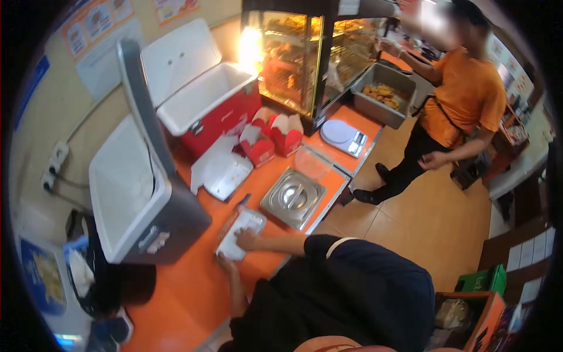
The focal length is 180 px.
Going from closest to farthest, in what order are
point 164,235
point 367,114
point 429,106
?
1. point 164,235
2. point 429,106
3. point 367,114

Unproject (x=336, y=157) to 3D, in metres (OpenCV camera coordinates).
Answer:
(0.223, -0.109, 0.756)

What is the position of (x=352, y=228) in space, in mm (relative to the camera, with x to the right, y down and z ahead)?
(558, 377, 1376)

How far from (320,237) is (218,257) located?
348 mm

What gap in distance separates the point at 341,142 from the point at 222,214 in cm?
59.5

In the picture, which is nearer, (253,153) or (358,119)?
(253,153)

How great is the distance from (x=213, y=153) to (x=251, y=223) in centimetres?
35.1

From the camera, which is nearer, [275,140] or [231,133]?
[231,133]

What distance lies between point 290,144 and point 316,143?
16.4cm

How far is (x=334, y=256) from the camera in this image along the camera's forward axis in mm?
309

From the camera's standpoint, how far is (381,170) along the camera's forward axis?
5.115 feet

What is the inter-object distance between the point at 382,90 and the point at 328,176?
75.0 cm

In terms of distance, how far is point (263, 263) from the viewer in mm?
652

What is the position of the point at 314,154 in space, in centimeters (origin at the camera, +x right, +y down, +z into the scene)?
(12.7, -11.7, 75.8)

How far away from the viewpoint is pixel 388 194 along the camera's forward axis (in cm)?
147.8

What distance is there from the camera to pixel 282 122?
735 millimetres

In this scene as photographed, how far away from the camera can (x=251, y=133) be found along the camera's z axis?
66.8cm

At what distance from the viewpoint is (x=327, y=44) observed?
41.4 cm

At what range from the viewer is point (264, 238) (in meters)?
0.538

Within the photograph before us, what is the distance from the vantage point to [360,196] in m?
1.446

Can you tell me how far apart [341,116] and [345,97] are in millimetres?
121

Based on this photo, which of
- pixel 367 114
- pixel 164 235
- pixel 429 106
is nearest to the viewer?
pixel 164 235

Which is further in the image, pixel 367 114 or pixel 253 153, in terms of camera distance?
pixel 367 114
